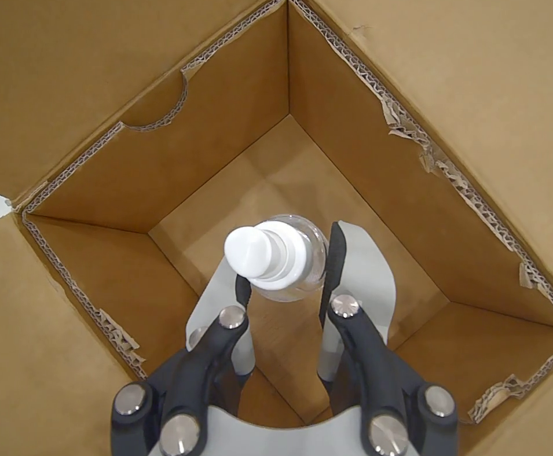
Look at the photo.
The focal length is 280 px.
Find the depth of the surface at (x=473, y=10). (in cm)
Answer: 16.1cm
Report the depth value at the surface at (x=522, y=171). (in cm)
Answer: 15.8cm
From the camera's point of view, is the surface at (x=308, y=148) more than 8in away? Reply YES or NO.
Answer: YES
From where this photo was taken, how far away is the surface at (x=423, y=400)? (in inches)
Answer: 2.5in
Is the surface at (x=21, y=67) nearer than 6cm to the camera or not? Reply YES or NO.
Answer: NO
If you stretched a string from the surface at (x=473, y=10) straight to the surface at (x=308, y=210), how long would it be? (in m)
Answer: 0.223m
